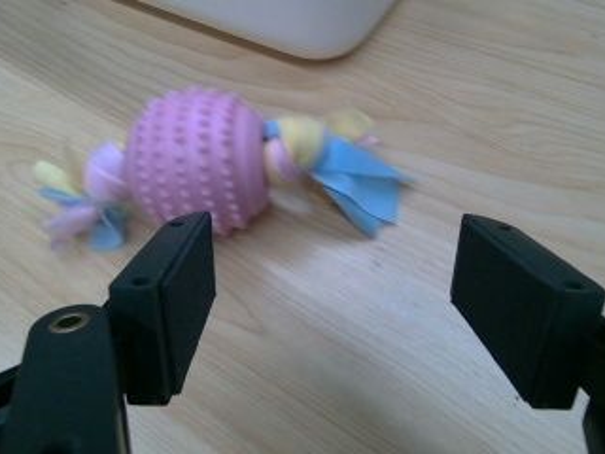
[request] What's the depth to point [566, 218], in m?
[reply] approx. 0.180 metres
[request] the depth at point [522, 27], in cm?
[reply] approx. 25.0 centimetres
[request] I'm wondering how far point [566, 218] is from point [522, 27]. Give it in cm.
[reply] approx. 13.8 centimetres
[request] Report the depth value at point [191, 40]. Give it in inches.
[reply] approx. 9.6 inches
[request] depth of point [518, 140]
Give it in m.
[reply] approx. 0.203 metres
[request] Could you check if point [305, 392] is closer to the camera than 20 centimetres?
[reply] yep
